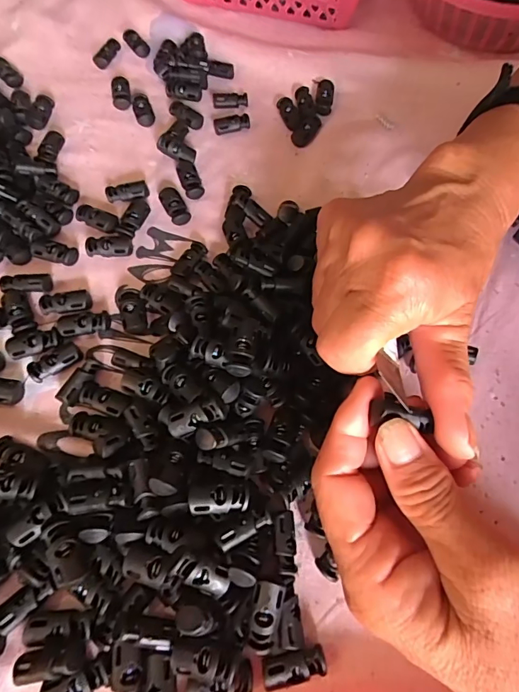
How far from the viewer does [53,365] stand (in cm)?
26.0

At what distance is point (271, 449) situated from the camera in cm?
22.8

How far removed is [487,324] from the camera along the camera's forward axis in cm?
26.3

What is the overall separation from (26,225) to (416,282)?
0.811 ft

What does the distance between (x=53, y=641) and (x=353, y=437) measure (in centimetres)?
15.7

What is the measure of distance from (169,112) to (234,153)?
0.214 ft

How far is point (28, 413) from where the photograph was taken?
0.260 metres

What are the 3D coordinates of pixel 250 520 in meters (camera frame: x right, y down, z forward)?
(-0.003, 0.080, 0.213)

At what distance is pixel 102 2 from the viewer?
385mm

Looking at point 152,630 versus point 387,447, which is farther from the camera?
point 152,630

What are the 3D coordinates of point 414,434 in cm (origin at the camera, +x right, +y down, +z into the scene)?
(6.2, 3.4, 17.2)

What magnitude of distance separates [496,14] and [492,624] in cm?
40.3

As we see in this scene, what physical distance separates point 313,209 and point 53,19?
11.88 inches

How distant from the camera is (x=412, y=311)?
0.171 m

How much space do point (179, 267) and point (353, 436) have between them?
0.521 ft

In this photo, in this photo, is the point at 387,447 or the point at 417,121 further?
the point at 417,121

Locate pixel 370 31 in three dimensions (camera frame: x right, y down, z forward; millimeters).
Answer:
(99, -282, 363)

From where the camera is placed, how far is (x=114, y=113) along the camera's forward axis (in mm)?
342

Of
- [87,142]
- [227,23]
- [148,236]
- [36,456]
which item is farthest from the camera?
[227,23]

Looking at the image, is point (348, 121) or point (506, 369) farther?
point (348, 121)

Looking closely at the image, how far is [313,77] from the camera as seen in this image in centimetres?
33.8

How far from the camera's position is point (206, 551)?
0.688 ft

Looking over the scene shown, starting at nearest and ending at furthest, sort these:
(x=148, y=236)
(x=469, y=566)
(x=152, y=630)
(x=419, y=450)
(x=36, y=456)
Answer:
1. (x=469, y=566)
2. (x=419, y=450)
3. (x=152, y=630)
4. (x=36, y=456)
5. (x=148, y=236)
